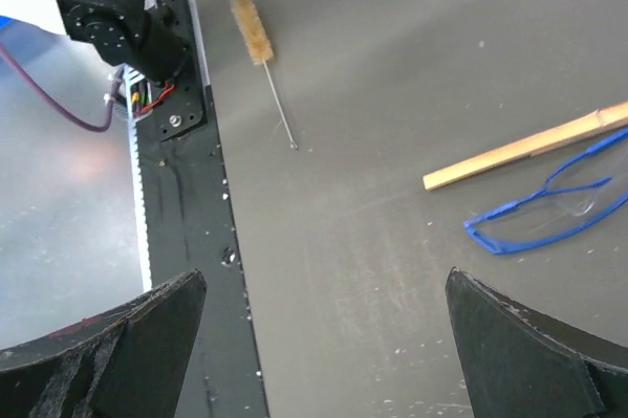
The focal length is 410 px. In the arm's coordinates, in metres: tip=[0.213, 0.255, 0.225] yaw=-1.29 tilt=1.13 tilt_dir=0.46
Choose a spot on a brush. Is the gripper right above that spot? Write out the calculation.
Brush: pixel (243, 8)
Where the gripper would land: (420, 301)
Offset right in the image: about -0.183 m
Offset up in the image: about 0.332 m
Image right, in the arm's axes = (cos(yaw), sin(yaw)) = (cos(-1.29), sin(-1.29)) = (0.277, -0.961)
Image up, in the arm's axes = (-sin(yaw), cos(yaw)) = (0.961, 0.277)
Move = offset right * image right + offset up * image up = -0.183 * (0.277, -0.961) + 0.332 * (0.961, 0.277) = (0.268, 0.268) m
Target = tip + move = (0.213, 0.255) + (0.268, 0.268) = (0.481, 0.523) m
Distance to move = sqrt(0.268^2 + 0.268^2) = 0.379 m
Lined up (within 0.02 m)? 0.379 >= 0.02, so no
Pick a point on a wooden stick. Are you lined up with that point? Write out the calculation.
Wooden stick: pixel (621, 115)
Where the gripper would land: (420, 301)
Offset right in the image: about 0.157 m
Offset up in the image: about 0.132 m
Image right, in the arm's axes = (cos(yaw), sin(yaw)) = (cos(-1.29), sin(-1.29)) = (0.277, -0.961)
Image up, in the arm's axes = (-sin(yaw), cos(yaw)) = (0.961, 0.277)
Move = offset right * image right + offset up * image up = 0.157 * (0.277, -0.961) + 0.132 * (0.961, 0.277) = (0.170, -0.114) m
Target = tip + move = (0.213, 0.255) + (0.170, -0.114) = (0.383, 0.141) m
Distance to move = sqrt(0.170^2 + (-0.114)^2) = 0.205 m
Lined up (within 0.02 m)? 0.205 >= 0.02, so no
